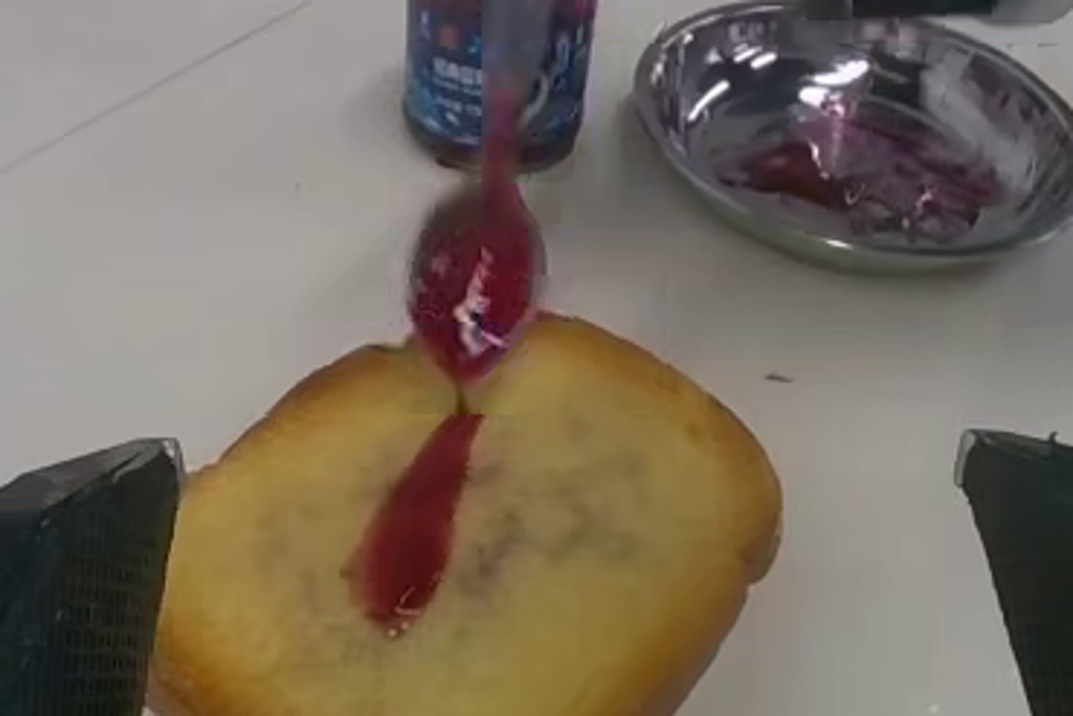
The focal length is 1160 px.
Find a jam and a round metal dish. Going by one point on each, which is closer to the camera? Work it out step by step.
Jam: pixel (401, 558), depth ≈ 22.4 cm
Round metal dish: pixel (865, 143), depth ≈ 36.2 cm
Depths: 22.4 < 36.2
Closer to the camera: jam
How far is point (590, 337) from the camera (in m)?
0.274
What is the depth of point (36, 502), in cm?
7.5
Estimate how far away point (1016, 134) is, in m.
0.349
